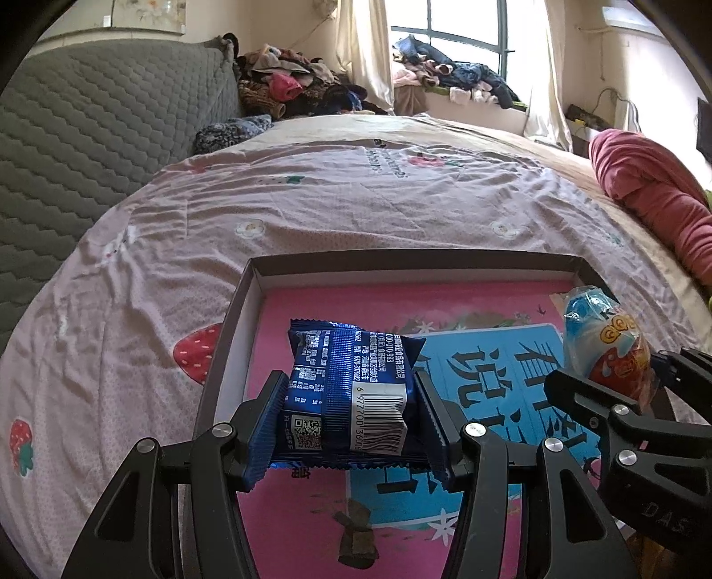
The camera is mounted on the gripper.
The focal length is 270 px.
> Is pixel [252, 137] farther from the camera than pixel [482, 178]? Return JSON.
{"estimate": true}
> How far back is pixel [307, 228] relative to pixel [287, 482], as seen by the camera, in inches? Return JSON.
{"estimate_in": 5.6}
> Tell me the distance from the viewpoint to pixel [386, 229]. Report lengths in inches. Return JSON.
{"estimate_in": 10.3}
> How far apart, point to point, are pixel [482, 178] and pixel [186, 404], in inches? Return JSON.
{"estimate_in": 19.1}
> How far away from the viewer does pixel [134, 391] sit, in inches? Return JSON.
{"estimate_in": 5.7}
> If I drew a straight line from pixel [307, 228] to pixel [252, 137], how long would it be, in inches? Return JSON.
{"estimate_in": 33.2}
